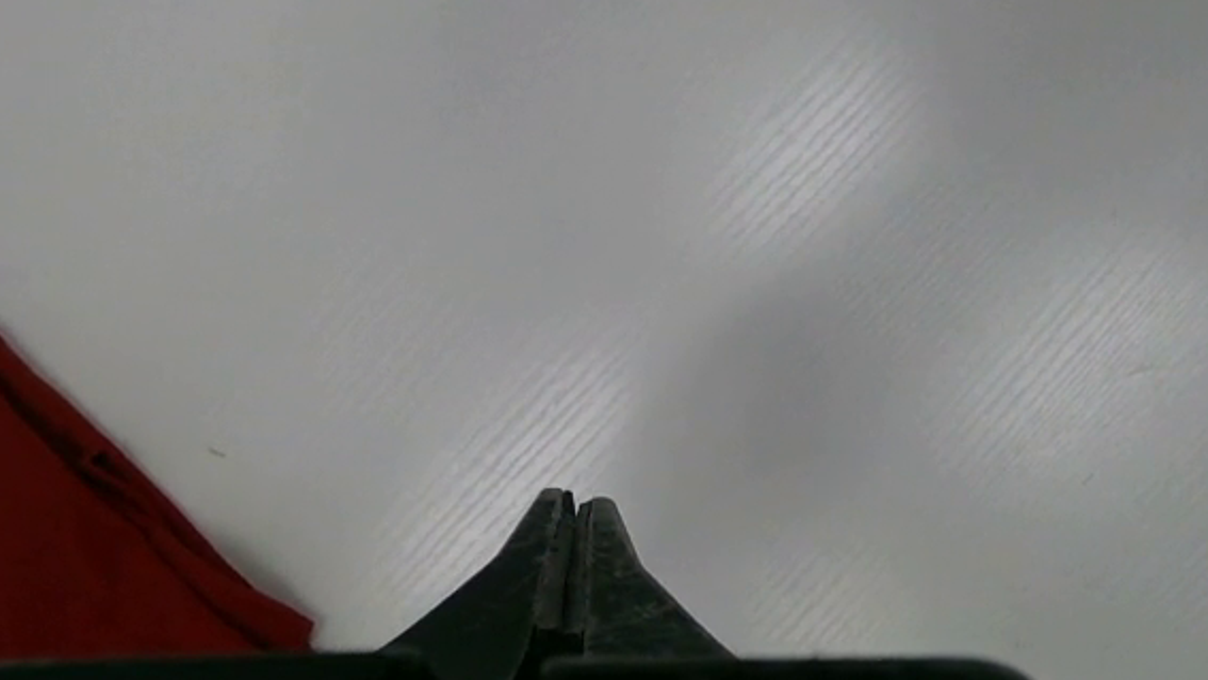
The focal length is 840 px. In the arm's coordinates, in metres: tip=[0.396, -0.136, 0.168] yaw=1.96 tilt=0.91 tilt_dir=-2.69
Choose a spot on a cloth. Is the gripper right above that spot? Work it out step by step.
Cloth: pixel (62, 557)
Going straight down, the gripper lands at: (633, 468)
Error right in the picture ≈ -0.196 m
Error up in the picture ≈ -0.030 m
Picture right, in the arm's axes = (cos(yaw), sin(yaw)) = (cos(1.96), sin(1.96)) = (-0.379, 0.925)
Picture up, in the arm's axes = (-sin(yaw), cos(yaw)) = (-0.925, -0.379)
Move = error right · picture right + error up · picture up = -0.196 · (-0.379, 0.925) + (-0.030) · (-0.925, -0.379) = (0.102, -0.170) m
New position = tip + move = (0.396, -0.136) + (0.102, -0.170) = (0.498, -0.306) m
Length of the move = √(0.102² + (-0.170)²) = 0.198 m
Lined up (within 0.02 m)? 0.198 ≥ 0.02, so no
